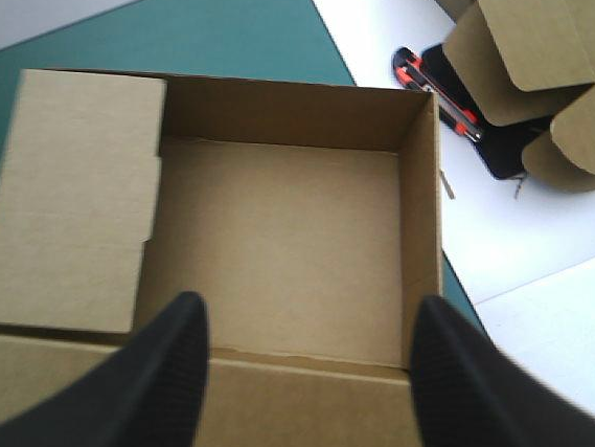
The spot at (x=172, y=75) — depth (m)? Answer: 0.355 m
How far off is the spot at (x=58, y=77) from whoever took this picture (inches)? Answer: 14.2 in
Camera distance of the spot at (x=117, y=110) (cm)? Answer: 35.3 cm
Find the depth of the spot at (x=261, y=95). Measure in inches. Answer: 14.3 in
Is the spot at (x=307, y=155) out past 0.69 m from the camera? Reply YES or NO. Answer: NO
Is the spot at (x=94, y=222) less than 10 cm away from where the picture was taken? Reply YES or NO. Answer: NO
